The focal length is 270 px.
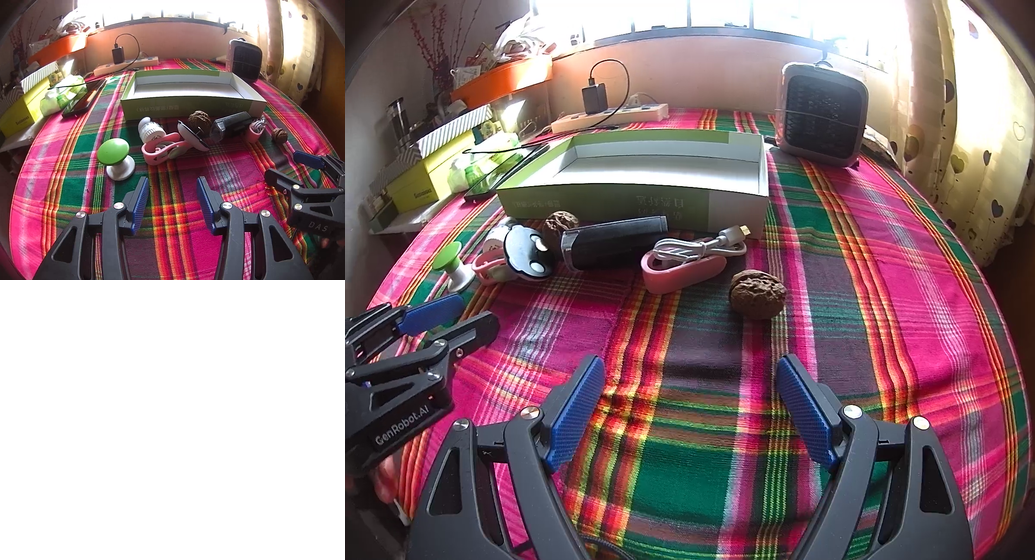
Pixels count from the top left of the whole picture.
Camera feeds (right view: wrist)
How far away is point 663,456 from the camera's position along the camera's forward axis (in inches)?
3.67

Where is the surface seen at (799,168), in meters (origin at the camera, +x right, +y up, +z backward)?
(0.130, 0.141, -0.271)

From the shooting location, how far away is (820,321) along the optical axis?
0.444ft

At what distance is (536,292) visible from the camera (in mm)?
154

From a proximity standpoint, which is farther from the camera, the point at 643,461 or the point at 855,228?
the point at 855,228

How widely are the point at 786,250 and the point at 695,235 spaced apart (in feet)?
0.211

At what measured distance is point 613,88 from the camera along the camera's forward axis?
503 millimetres

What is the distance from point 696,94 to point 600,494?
68.3cm

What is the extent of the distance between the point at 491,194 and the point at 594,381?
324 millimetres

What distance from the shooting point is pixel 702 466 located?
0.296ft

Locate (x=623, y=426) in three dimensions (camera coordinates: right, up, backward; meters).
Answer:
(-0.028, -0.060, -0.102)

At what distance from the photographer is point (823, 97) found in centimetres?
22.1

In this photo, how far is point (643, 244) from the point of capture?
152 millimetres

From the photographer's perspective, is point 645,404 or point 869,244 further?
point 869,244

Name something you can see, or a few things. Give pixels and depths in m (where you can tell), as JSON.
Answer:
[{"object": "pink case", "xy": [681, 269], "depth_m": 0.142}, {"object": "white cable", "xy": [703, 248]}, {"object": "dark cylinder", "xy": [612, 248], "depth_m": 0.151}, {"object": "lone walnut", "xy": [757, 292], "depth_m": 0.122}]

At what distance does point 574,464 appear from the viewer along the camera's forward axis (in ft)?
0.290

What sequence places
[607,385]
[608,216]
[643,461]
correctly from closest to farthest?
[643,461]
[607,385]
[608,216]

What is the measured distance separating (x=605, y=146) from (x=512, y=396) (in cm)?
29.7
